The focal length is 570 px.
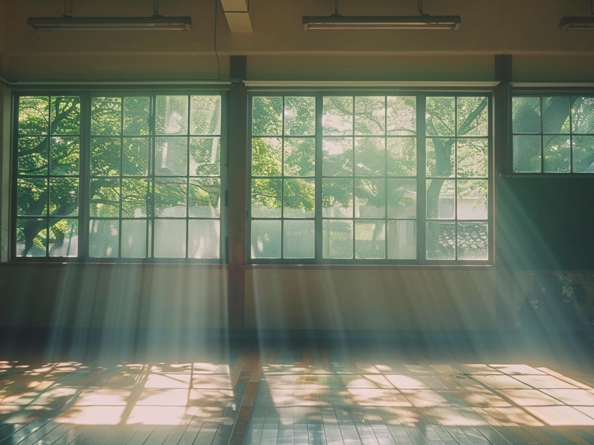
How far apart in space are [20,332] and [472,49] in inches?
238

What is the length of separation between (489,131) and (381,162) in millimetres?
1316

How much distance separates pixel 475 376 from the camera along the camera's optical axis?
484cm

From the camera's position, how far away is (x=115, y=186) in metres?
6.64

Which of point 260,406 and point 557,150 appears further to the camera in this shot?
point 557,150

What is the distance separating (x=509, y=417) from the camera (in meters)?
3.62

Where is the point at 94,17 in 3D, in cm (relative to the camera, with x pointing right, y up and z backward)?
(-219, 223, -620)

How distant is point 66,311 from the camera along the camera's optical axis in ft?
21.4

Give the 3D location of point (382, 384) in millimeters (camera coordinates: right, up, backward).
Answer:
(680, -1281, -4492)

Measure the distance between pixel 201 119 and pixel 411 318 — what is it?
3.32m

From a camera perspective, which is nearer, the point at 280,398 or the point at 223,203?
the point at 280,398

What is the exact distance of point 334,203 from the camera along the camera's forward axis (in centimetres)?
659

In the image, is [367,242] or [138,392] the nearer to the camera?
[138,392]

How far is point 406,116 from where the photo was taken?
6.63 m

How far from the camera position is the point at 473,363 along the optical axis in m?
5.39

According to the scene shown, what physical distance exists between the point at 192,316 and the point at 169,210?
1.25 meters

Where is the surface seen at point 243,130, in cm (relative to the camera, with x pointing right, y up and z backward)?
(-61, 106, -658)

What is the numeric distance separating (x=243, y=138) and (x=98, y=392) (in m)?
3.37

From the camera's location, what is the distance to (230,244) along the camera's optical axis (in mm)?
6500

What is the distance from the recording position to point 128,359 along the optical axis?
17.9 feet

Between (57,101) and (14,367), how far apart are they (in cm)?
321
